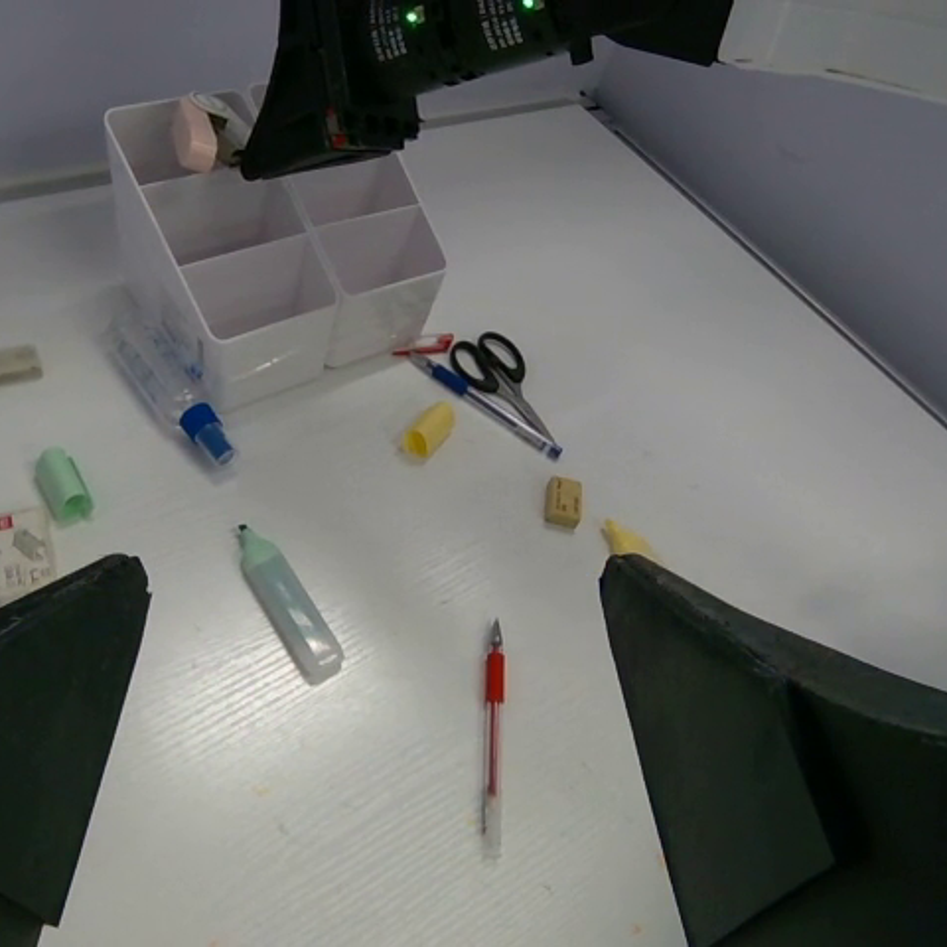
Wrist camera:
For alignment with the yellow cap at (429, 433), would you move the gripper left or right?
[1] left [2] right
-> [2] right
Straight-line distance, gripper fingertips to the pale-green marker?
[1] 20.0 inches [2] 7.0 inches [3] 33.8 inches [4] 11.9 inches
-> [4] 11.9 inches
Could you estimate how far the beige eraser block at (561, 492) is from the fingertips of the gripper?
[1] 32.5 inches [2] 15.8 inches
-> [2] 15.8 inches
How far to the left or right of where the gripper is pointing is the green cap at (70, 502)?
[1] 7.2 inches to the left [2] 7.2 inches to the right
-> [1] 7.2 inches to the left
What's the fingertip-to-target distance if the target is the red pen at (496, 665)?
[1] 27.4 inches [2] 59.6 inches [3] 5.8 inches [4] 12.6 inches
-> [4] 12.6 inches
